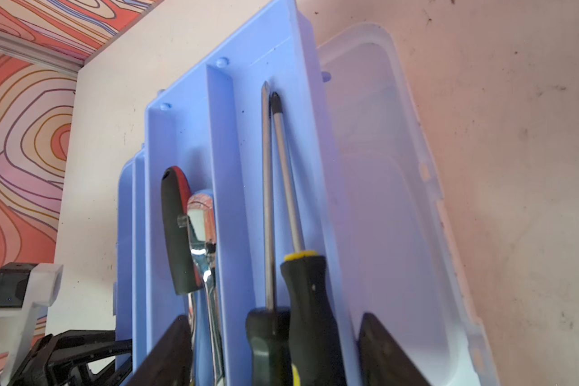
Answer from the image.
Give the distance from the end effector fingertips to the ratchet near (202, 235). A rough figure will do. Don't use digits.
Seven centimetres
